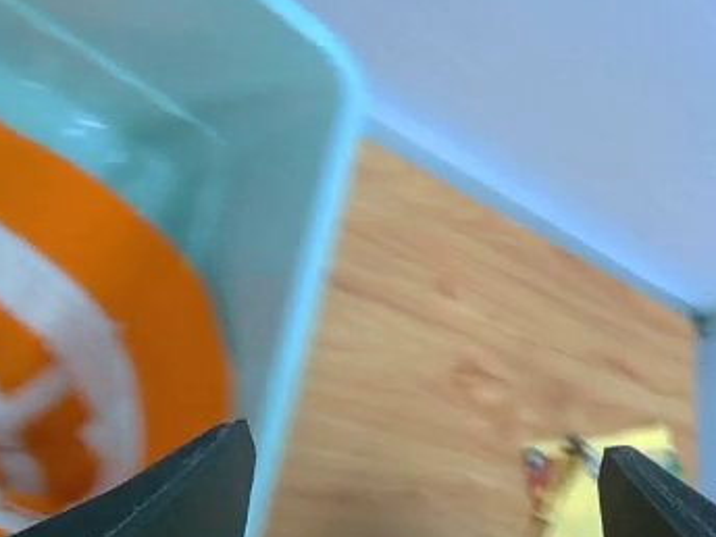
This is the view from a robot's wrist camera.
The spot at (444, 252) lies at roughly 0.645 meters from the camera.
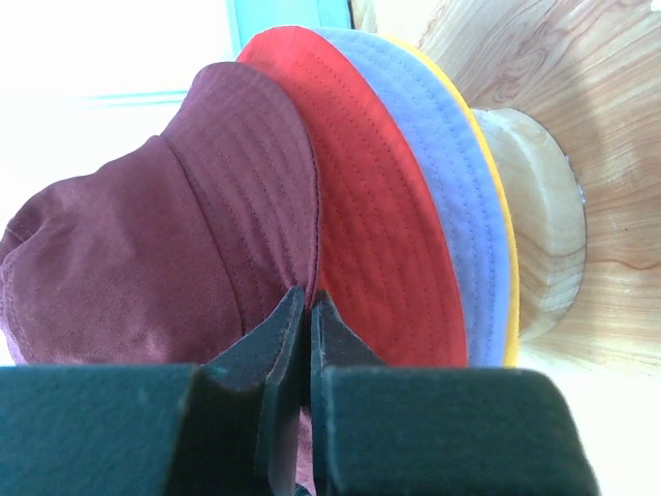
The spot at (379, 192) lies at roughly 0.151 meters from the camera.
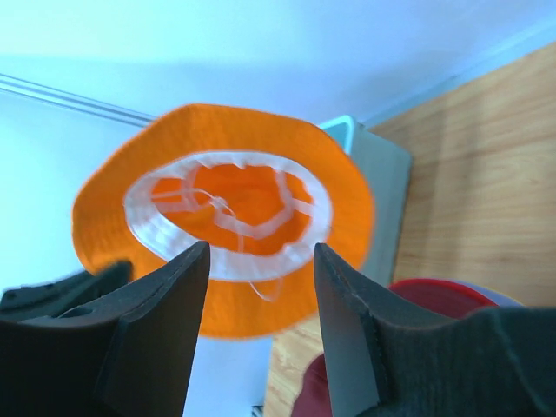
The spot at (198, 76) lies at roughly 0.653 meters from the camera.
